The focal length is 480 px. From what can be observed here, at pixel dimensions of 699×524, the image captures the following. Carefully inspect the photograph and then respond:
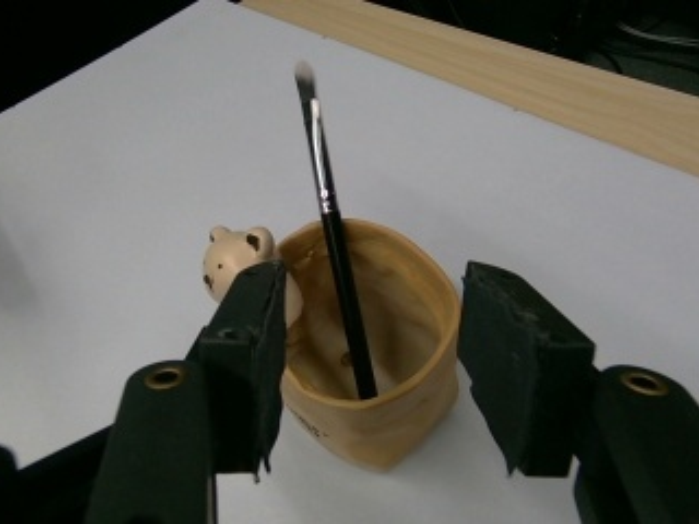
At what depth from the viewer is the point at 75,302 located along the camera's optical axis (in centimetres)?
28.7

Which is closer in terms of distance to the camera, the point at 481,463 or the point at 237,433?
the point at 237,433

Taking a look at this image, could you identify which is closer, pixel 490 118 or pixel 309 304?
pixel 309 304

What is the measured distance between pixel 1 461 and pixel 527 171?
0.949 ft

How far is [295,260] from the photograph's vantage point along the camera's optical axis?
188 millimetres

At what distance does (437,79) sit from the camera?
36.1 cm

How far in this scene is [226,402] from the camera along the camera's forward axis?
7.2 cm

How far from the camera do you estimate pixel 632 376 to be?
7.0 centimetres

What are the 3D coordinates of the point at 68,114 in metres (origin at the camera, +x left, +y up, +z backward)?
(0.264, 0.139, -0.432)

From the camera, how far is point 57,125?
423 millimetres

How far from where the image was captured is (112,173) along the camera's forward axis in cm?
36.2

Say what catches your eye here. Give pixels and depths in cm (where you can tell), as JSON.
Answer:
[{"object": "cup", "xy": [378, 361]}, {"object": "black-handled brush", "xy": [335, 219], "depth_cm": 17.5}]

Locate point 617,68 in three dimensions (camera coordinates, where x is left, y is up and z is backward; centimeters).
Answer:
(-79.7, 57.7, -144.6)

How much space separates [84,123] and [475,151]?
0.342 metres

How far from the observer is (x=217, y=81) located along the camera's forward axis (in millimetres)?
417

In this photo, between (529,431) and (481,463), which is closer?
(529,431)

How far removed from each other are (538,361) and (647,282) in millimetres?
198

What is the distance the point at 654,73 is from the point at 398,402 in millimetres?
1645
